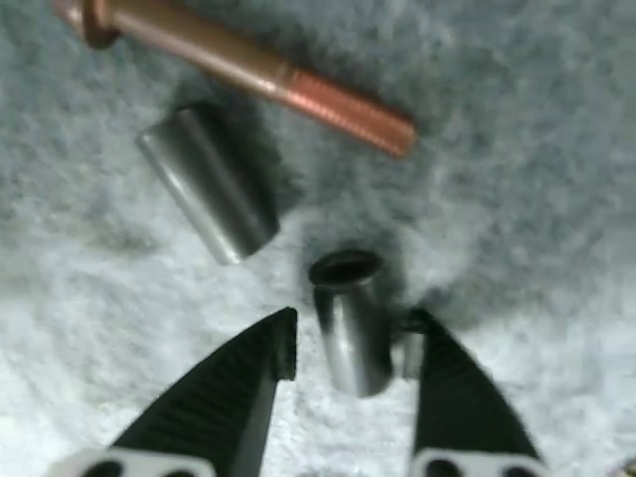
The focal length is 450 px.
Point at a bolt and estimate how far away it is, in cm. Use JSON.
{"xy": [238, 65], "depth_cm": 7.6}
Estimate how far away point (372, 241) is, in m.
0.094
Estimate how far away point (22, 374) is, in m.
0.144
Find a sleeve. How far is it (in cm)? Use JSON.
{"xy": [349, 302], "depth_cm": 9.1}
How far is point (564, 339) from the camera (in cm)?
9.3
